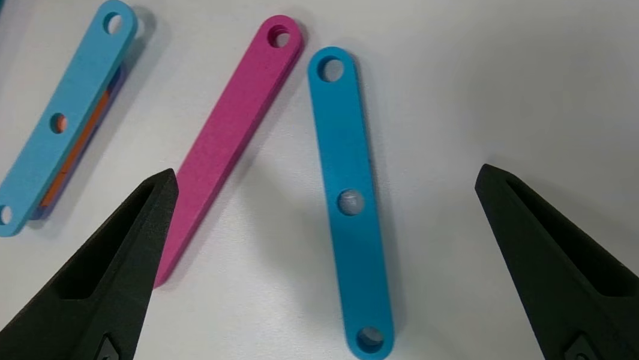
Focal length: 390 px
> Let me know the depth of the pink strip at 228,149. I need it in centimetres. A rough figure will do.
15 centimetres.
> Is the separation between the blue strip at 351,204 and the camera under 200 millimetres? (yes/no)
Yes.
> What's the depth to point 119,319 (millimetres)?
81 millimetres.
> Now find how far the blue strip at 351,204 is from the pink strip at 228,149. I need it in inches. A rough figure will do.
2 inches.
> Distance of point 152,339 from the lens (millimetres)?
164 millimetres.
